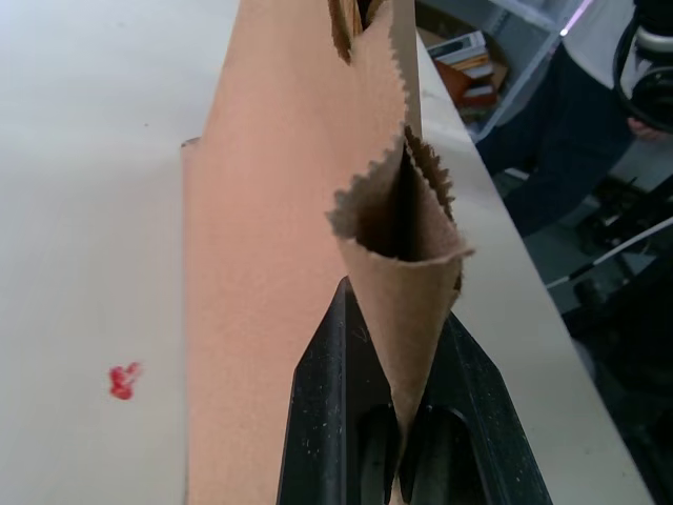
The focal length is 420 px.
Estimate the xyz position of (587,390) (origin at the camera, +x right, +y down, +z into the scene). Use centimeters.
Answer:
(14.7, 8.2, 24.4)

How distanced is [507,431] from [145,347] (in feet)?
0.480

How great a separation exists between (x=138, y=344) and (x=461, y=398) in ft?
0.468

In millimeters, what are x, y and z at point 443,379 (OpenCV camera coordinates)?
(16, 19, 64)

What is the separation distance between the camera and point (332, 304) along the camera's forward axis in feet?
0.255

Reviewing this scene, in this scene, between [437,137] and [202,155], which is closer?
[202,155]

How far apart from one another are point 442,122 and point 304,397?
395 mm

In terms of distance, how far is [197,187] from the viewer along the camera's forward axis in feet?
0.707

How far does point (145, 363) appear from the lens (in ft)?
0.527

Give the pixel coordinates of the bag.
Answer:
(406, 273)

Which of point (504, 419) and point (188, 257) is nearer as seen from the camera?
point (504, 419)

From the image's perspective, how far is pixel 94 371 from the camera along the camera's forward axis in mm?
153

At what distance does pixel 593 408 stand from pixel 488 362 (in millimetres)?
219

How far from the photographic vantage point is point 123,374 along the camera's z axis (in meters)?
0.156

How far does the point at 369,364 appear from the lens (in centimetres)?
6.4

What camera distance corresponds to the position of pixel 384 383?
6.2 cm

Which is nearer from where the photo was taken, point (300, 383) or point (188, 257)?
point (300, 383)

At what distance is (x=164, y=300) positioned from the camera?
17.9cm
